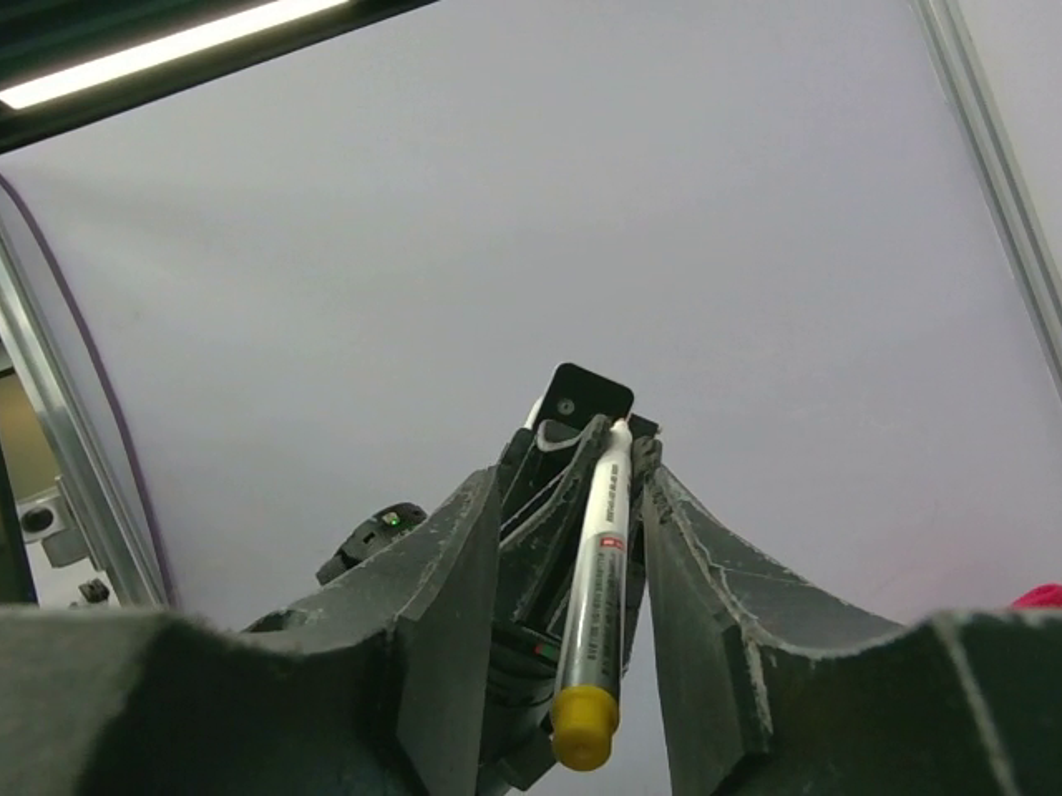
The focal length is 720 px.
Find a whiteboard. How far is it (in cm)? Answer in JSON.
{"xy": [638, 189], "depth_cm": 77.3}
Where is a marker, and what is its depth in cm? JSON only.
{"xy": [589, 667], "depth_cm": 11.2}
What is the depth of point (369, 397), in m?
0.744
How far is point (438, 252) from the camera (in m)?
0.750
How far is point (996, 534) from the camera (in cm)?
82.1
